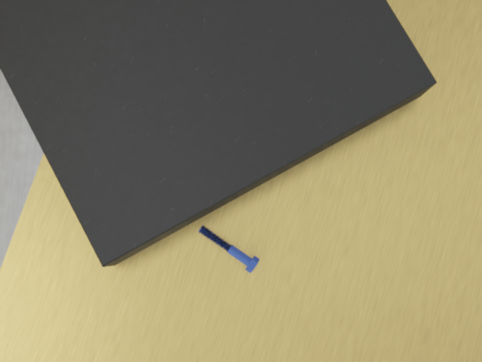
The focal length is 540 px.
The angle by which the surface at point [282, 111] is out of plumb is 90 deg.
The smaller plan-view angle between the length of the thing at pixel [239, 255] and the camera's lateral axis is 34 deg.
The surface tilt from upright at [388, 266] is 90 deg.
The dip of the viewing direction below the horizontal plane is 83 deg.
